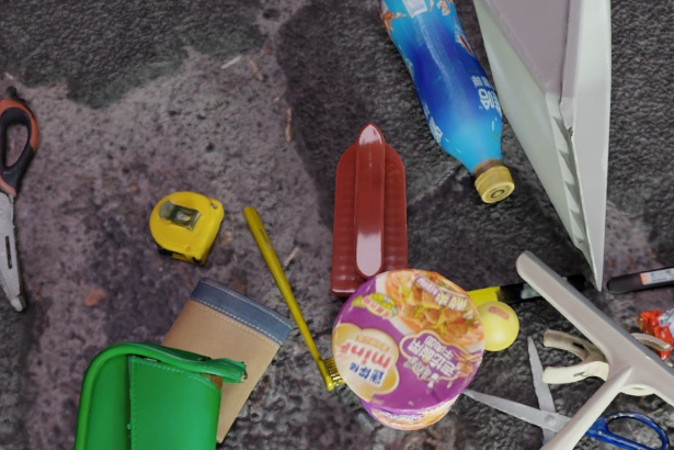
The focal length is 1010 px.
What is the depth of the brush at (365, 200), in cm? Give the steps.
Edges: (368, 123), (368, 279)
Actual size across the line of sight ≈ 12.8 cm
Size in the image = 279 - 123 = 156 px
Depth = focal length · actual size / size in the image = 1010 · 12.8 / 156 = 82.9 cm
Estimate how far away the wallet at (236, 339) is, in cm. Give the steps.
Edges: (287, 322), (216, 438)
Actual size across the line of sight ≈ 10.9 cm
Size in the image = √((287 - 216)² + (438 - 322)²) = 136 px
Depth = focal length · actual size / size in the image = 1010 · 10.9 / 136 = 80.9 cm
